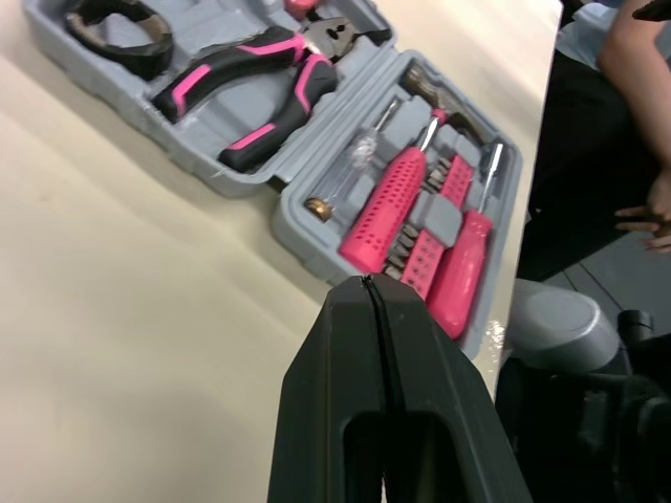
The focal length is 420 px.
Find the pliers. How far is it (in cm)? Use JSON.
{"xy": [278, 47], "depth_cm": 22.3}
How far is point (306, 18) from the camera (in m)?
0.261
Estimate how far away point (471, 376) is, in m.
0.064
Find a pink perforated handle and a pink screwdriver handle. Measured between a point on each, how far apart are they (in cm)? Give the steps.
Pink perforated handle: pixel (369, 240), depth ≈ 19.6 cm
Pink screwdriver handle: pixel (455, 285), depth ≈ 21.1 cm
Gap in the image plane ≈ 5.1 cm
Depth gap = 21.1 − 19.6 = 1.5 cm
Straight-line distance = √(gap in the image plane² + depth gap²) = √(5.1² + 1.5²) = 5.3 cm
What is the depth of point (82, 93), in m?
0.180
